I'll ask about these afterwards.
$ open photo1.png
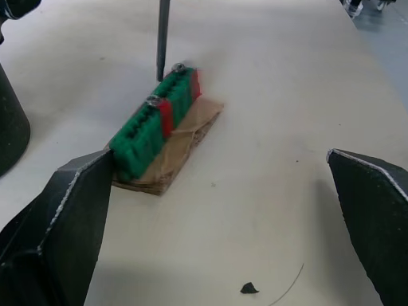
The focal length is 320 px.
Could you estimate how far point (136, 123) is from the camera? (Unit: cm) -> 9.8 cm
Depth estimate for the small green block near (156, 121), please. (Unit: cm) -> 10.1 cm
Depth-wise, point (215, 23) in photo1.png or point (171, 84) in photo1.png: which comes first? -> Point (171, 84) in photo1.png
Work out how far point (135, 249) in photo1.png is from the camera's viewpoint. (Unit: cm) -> 8.9 cm
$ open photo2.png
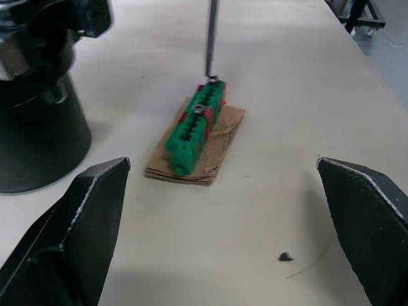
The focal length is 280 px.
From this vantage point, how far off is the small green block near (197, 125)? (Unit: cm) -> 10.8 cm
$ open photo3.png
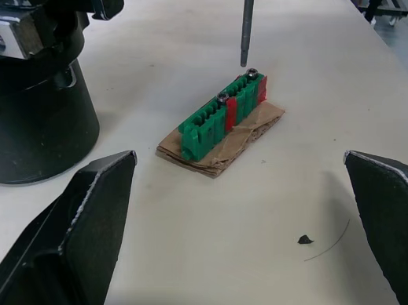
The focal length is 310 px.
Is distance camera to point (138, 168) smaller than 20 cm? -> Yes
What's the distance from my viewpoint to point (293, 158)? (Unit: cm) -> 11.7 cm
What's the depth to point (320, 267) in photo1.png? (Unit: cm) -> 8.8 cm
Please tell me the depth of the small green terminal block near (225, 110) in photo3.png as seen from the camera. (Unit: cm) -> 11.6 cm
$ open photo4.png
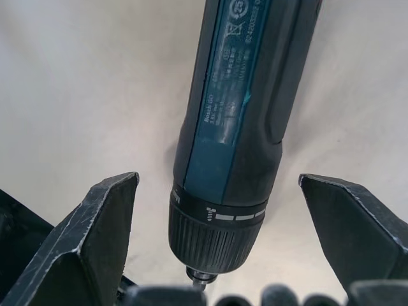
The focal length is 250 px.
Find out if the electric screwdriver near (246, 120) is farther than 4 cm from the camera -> Yes
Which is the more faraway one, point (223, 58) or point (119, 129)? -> Point (119, 129)
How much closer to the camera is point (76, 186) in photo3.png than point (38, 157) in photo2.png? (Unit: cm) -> 2.3 cm
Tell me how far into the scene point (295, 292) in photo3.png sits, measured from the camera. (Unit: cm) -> 8.3 cm
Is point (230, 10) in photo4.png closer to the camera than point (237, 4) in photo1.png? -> Yes
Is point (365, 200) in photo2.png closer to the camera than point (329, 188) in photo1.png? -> Yes
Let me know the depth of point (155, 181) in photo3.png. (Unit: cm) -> 11.2 cm
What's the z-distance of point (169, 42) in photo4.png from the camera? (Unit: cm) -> 10.8 cm
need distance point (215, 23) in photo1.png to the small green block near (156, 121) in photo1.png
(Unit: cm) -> 10.0 cm
